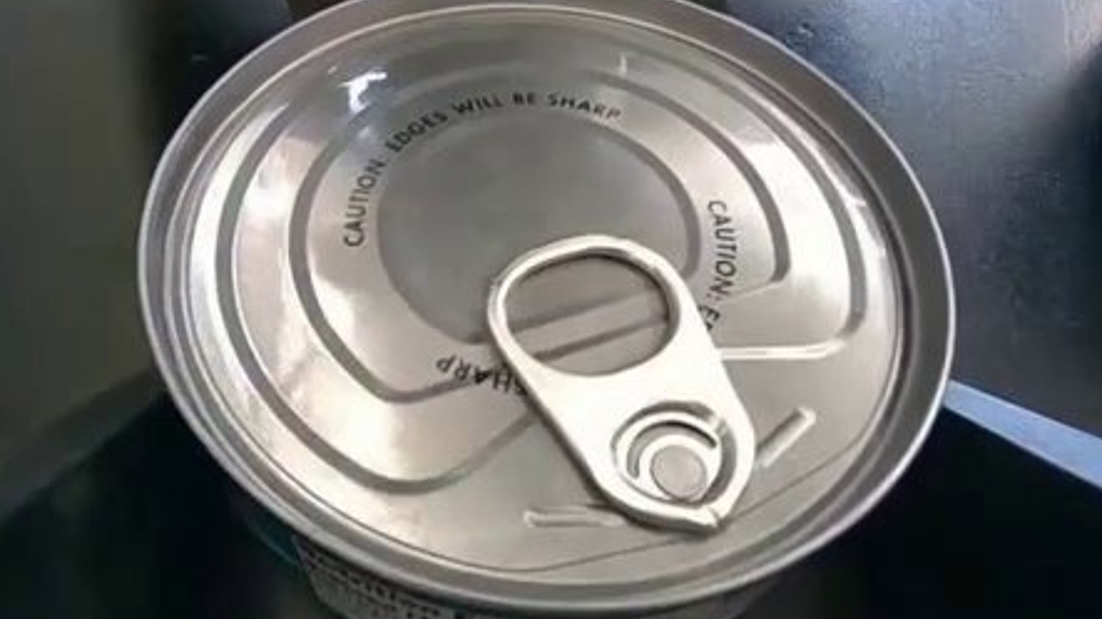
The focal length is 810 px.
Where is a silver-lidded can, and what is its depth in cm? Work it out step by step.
Pixel: (486, 118)
Opposite edges: (324, 14), (763, 579)
Apparent size = sqrt((763 - 324)^2 + (579 - 14)^2) = 716 px
Actual size ≈ 7.7 cm
Distance from the camera = focal length * actual size / apparent size = 810 * 7.7 / 716 = 8.7 cm
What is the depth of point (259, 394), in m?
0.076
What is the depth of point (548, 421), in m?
0.075
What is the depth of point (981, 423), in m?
0.080
